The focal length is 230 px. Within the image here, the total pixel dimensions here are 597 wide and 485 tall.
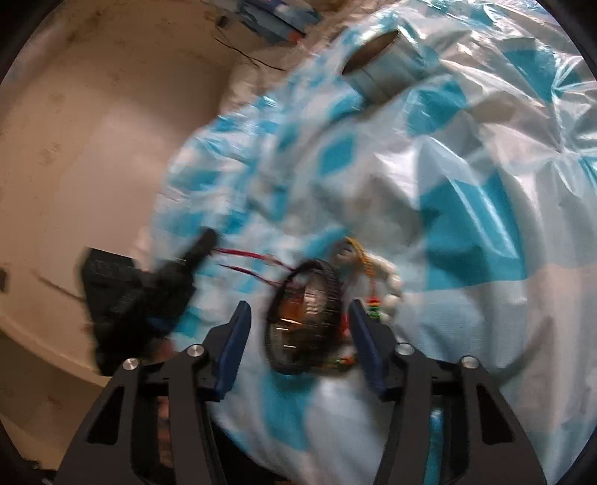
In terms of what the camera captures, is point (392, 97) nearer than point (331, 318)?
No

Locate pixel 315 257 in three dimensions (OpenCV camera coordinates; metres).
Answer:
(0.012, 0.005, 0.183)

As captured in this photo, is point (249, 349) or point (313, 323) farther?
point (249, 349)

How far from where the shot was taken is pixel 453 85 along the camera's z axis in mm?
108

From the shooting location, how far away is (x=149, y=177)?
2.373 ft

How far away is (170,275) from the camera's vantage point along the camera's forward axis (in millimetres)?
160

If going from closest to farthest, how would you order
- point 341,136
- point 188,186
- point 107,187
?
point 341,136, point 188,186, point 107,187

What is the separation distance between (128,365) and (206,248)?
0.407 feet

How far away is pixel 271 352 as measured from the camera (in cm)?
14.2

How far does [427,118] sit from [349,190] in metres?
0.083

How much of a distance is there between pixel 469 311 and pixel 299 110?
380 millimetres

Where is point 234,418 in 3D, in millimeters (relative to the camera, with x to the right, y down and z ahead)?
(-65, 164, 174)

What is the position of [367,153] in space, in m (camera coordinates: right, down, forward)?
(0.053, -0.077, 0.164)

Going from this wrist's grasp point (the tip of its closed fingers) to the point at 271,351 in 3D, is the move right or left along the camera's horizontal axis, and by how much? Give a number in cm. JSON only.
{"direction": "left", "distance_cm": 2.0}

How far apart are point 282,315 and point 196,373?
9.1cm

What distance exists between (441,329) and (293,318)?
0.303 feet

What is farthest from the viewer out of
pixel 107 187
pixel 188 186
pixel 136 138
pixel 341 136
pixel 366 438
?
pixel 136 138

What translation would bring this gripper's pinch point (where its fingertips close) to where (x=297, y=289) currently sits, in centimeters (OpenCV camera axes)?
(-0.3, -1.0, 2.8)

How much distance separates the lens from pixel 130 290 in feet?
0.447

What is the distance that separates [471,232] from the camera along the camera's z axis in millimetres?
79

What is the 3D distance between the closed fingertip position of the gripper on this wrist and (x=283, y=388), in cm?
5.9

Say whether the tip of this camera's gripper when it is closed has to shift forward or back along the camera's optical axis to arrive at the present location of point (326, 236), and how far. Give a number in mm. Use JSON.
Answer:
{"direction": "forward", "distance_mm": 52}

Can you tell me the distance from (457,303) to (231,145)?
1.862 ft

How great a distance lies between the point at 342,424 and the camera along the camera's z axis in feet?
0.302

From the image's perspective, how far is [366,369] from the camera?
0.080 meters

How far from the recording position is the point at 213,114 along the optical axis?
2.931 feet

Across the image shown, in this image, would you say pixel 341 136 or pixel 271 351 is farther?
pixel 341 136
